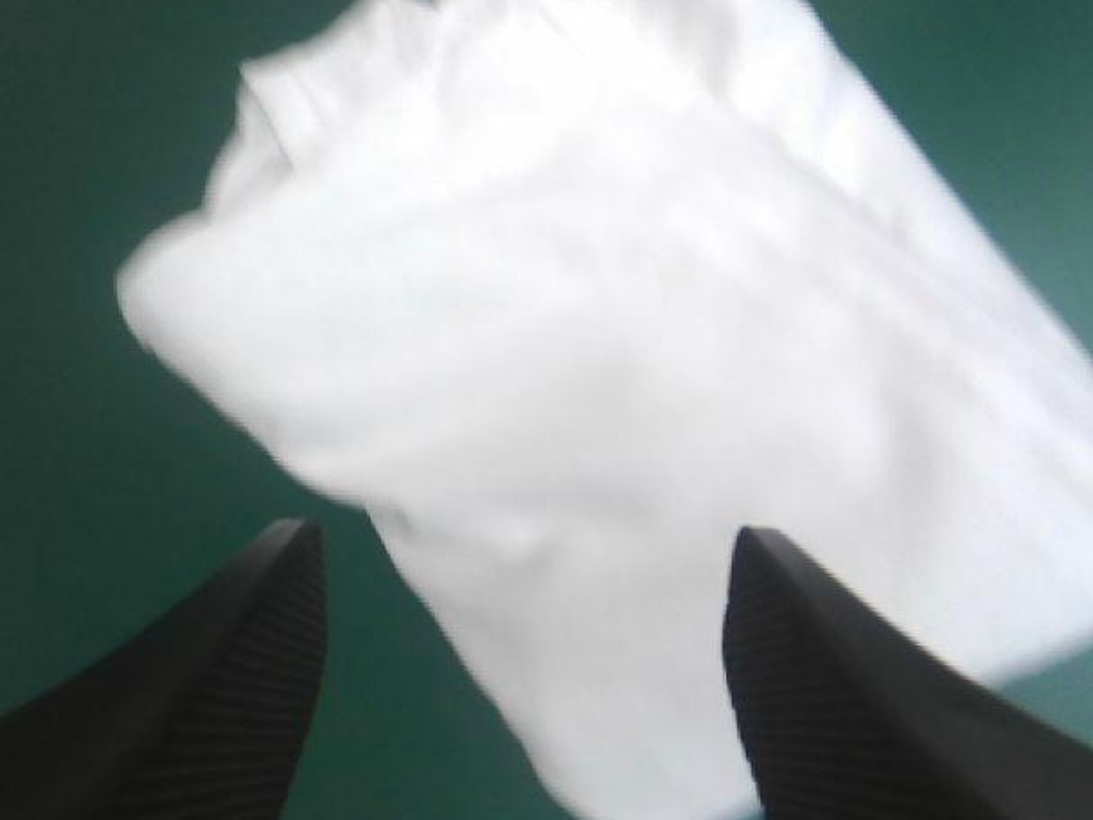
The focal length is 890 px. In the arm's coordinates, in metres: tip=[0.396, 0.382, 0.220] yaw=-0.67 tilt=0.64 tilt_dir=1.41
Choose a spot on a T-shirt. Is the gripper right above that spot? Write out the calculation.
T-shirt: at (626, 378)
Going straight down, the gripper lands at: (675, 557)
Offset right in the image ≈ -0.013 m
Offset up in the image ≈ 0.048 m
Image right, in the arm's axes = (cos(yaw), sin(yaw)) = (cos(-0.67), sin(-0.67)) = (0.784, -0.621)
Image up, in the arm's axes = (-sin(yaw), cos(yaw)) = (0.621, 0.784)
Move = offset right × image right + offset up × image up = -0.013 × (0.784, -0.621) + 0.048 × (0.621, 0.784) = (0.020, 0.046) m
Goal = tip + move = (0.396, 0.382) + (0.020, 0.046) = (0.416, 0.428) m
Length of the move = √(0.020² + 0.046²) = 0.050 m
Lined up (within 0.02 m)? 0.050 ≥ 0.02, so no
